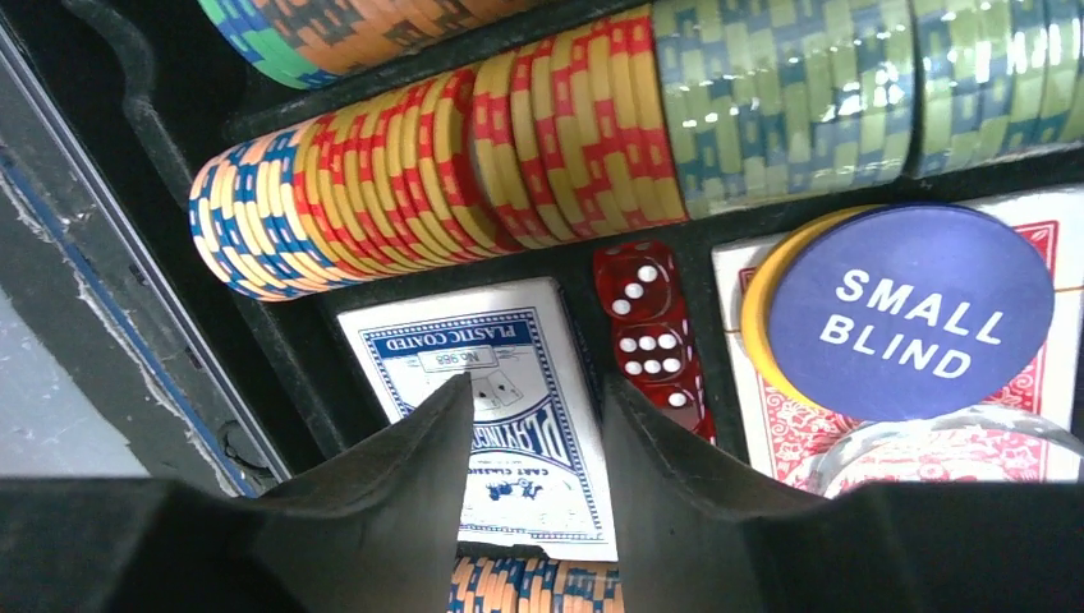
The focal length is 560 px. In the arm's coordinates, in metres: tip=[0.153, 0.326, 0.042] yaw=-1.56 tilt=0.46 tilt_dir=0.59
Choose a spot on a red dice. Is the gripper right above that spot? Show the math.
Red dice: pixel (638, 281)
Going straight down, the gripper lands at: (535, 382)
Gap right in the image ≈ 0.025 m
Gap up in the image ≈ 0.034 m
Image right, in the arm's axes = (cos(yaw), sin(yaw)) = (cos(-1.56), sin(-1.56)) = (0.011, -1.000)
Image up, in the arm's axes = (-sin(yaw), cos(yaw)) = (1.000, 0.011)
Move = gap right × image right + gap up × image up = 0.025 × (0.011, -1.000) + 0.034 × (1.000, 0.011) = (0.034, -0.025) m
New position = tip + move = (0.153, 0.326) + (0.034, -0.025) = (0.187, 0.301) m
Length of the move = √(0.034² + (-0.025)²) = 0.042 m
Lined up (within 0.02 m)? 0.042 ≥ 0.02, so no
